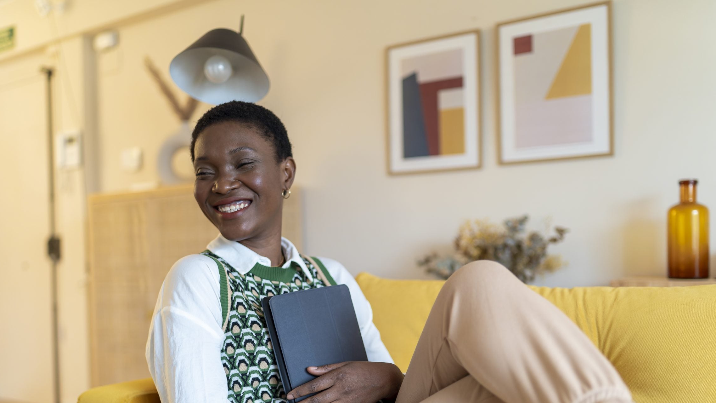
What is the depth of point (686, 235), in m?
1.926
